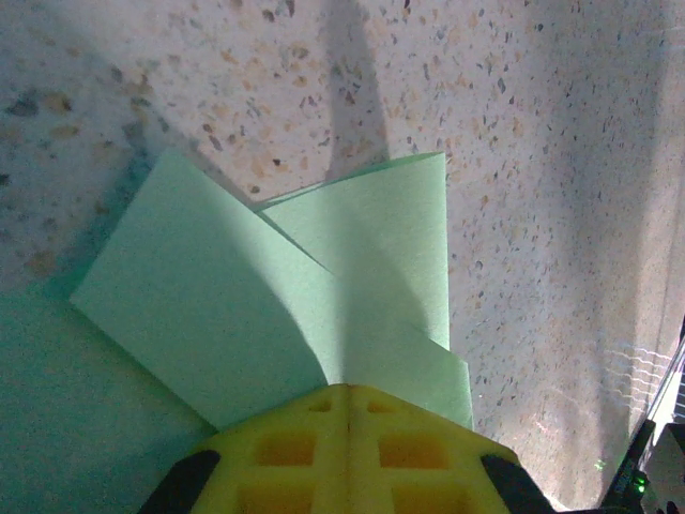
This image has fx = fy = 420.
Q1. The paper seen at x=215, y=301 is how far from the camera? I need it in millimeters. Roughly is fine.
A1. Approx. 65 millimeters.

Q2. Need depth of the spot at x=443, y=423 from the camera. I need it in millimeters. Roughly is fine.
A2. Approx. 73 millimeters.

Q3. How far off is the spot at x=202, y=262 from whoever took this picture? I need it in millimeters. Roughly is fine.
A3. Approx. 62 millimeters.

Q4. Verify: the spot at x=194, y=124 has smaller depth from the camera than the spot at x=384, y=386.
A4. Yes.

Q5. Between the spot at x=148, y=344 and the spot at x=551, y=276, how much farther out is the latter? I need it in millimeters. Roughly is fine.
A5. Approx. 113 millimeters.

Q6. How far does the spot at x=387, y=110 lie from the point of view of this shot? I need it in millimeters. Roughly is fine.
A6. Approx. 88 millimeters.

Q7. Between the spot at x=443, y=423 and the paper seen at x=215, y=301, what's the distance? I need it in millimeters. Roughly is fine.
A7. Approx. 44 millimeters.

